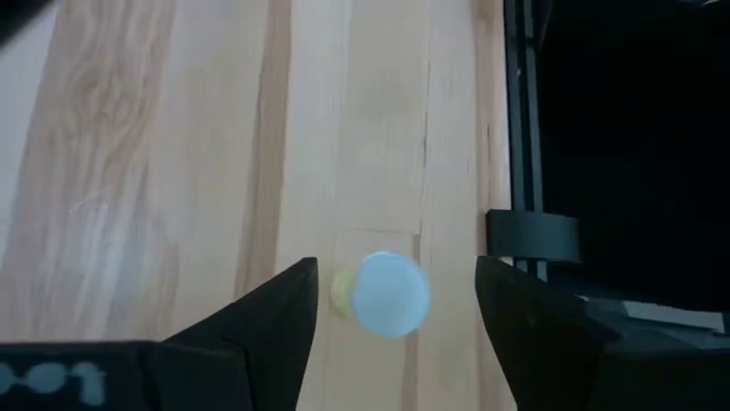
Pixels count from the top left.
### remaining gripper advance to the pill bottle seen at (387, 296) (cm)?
The pill bottle seen at (387, 296): 0.7 cm.

